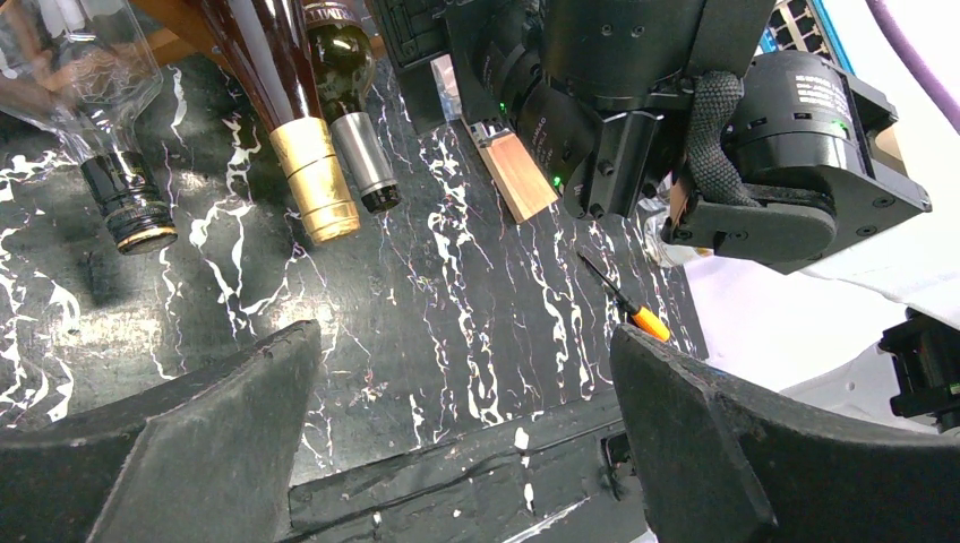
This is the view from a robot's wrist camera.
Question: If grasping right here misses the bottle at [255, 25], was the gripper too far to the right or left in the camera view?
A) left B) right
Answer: B

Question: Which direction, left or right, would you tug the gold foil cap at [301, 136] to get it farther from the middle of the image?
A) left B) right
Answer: A

